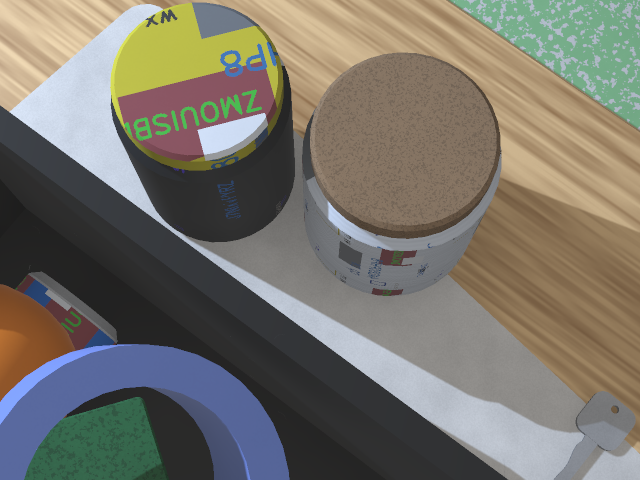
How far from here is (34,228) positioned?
21.50 inches

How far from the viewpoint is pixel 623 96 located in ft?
4.060

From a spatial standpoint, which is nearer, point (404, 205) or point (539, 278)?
point (404, 205)

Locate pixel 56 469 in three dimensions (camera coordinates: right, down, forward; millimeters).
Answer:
(-98, 85, 396)

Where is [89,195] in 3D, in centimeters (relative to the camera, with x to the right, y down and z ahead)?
(-8.1, -1.6, 37.6)

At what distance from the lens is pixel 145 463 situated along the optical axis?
1.321 feet

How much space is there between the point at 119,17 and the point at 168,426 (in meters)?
0.224

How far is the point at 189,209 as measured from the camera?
490mm

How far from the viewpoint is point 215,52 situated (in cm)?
44.5

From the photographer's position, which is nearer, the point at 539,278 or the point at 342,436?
the point at 342,436

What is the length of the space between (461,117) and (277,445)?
164mm

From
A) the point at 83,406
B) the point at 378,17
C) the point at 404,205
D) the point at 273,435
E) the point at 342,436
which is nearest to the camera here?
the point at 273,435

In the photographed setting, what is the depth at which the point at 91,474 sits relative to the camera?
397 mm

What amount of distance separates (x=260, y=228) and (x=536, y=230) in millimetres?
143

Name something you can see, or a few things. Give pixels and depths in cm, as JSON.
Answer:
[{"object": "jar", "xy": [398, 172], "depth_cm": 43.8}]

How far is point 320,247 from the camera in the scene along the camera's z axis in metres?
0.513

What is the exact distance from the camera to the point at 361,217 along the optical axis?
1.425 feet

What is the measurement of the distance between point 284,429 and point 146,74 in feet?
0.613
